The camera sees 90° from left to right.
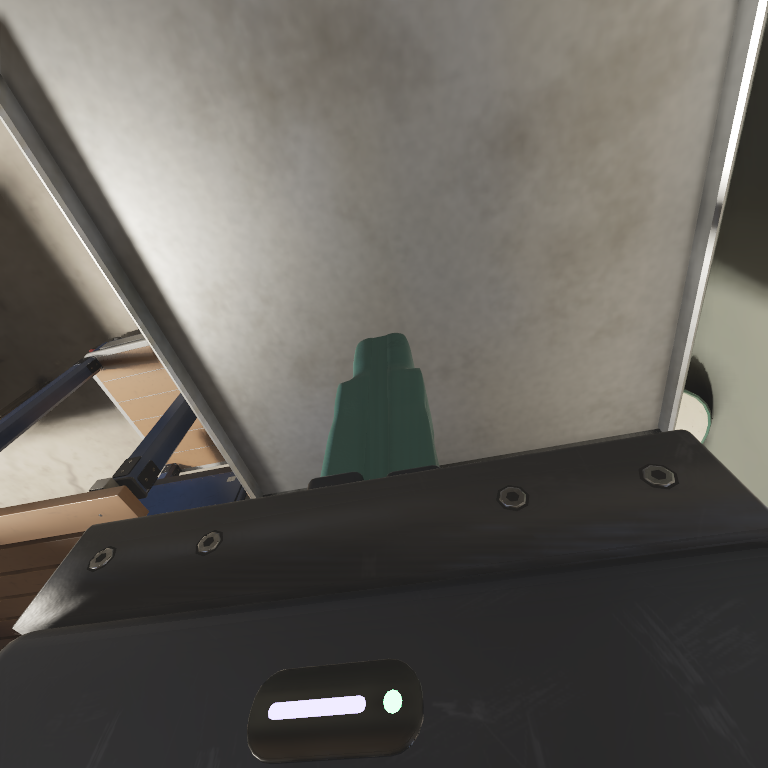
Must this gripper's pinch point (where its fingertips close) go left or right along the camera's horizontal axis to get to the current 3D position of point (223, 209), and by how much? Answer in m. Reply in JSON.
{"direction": "left", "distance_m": 0.074}

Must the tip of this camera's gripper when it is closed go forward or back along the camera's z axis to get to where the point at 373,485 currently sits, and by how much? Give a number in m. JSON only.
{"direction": "back", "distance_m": 0.086}

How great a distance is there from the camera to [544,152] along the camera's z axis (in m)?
0.161

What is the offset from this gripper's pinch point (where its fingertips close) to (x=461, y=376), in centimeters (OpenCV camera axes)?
(4.5, 0.6, 7.0)

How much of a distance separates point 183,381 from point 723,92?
0.280 meters

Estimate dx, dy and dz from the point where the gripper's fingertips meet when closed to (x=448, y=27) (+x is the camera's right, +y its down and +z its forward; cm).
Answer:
(2.3, -12.0, -1.3)

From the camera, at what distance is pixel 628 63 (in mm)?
144

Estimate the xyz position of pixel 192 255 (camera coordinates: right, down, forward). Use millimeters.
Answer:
(-94, -63, 185)

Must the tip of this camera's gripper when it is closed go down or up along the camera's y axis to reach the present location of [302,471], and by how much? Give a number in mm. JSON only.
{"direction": "down", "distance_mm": 72}

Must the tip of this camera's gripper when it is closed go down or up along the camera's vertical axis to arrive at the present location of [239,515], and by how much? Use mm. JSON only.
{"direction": "down", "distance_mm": 34}

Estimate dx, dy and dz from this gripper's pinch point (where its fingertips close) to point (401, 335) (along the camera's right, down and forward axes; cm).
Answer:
(0.6, -0.8, -1.0)

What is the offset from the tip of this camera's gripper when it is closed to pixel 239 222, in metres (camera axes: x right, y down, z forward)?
(-0.068, -0.065, 0.025)

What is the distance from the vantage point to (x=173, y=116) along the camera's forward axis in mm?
155

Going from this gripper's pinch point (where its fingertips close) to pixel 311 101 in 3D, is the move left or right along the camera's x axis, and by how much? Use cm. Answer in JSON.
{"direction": "left", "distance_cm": 3.0}

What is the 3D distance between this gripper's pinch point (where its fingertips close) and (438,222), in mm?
73

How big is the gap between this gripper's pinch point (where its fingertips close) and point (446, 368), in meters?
0.076

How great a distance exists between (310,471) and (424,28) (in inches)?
9.47

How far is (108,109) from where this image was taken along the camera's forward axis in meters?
0.154

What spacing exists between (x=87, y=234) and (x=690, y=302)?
29.0 cm

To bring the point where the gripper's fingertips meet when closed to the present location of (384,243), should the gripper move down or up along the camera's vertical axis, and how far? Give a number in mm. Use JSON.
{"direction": "up", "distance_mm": 57}
